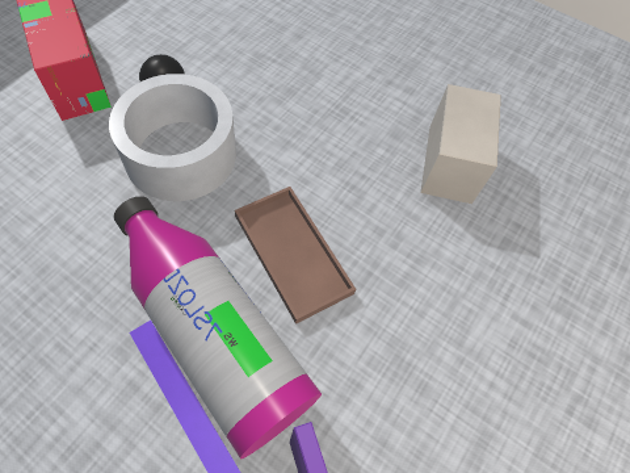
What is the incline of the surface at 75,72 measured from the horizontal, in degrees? About 90 degrees.
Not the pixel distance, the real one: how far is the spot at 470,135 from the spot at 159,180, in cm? About 25.1 cm.
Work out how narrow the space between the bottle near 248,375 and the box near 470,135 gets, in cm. About 18.3 cm.
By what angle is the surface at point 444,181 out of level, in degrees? About 90 degrees.
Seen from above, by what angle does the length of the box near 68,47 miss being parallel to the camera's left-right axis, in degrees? About 65 degrees.
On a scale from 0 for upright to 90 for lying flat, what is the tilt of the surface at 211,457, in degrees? About 90 degrees.
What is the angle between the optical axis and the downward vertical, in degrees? About 29 degrees.
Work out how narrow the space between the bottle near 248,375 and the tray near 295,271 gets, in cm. About 2.6 cm.
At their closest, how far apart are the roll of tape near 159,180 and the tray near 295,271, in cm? About 3.3 cm.
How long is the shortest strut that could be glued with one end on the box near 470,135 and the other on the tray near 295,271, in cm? About 10.2 cm.
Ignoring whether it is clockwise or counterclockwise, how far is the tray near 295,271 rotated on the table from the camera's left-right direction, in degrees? About 60 degrees.
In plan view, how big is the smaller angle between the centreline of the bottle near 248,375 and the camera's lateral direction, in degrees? About 52 degrees.
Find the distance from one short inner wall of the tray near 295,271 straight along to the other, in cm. About 10.1 cm.
